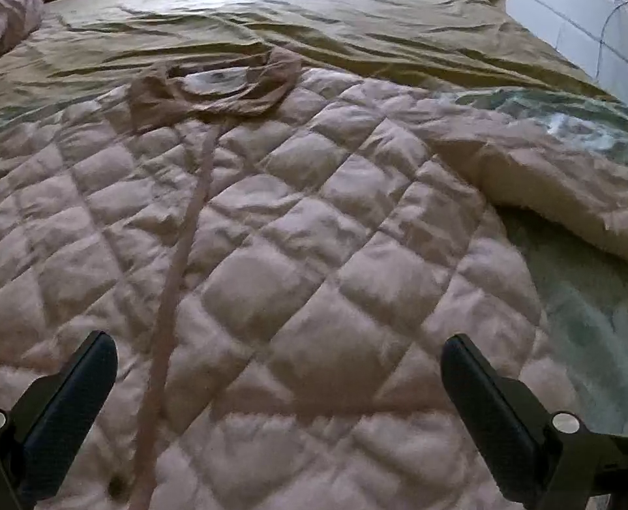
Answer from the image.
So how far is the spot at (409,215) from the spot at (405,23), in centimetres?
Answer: 60.9 centimetres
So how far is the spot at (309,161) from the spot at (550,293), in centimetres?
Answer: 23.3 centimetres
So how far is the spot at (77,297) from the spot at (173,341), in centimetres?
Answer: 8.2 centimetres
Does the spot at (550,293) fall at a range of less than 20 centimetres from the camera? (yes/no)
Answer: no
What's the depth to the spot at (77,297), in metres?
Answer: 0.240 metres
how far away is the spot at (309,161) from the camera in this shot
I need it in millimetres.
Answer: 345 millimetres
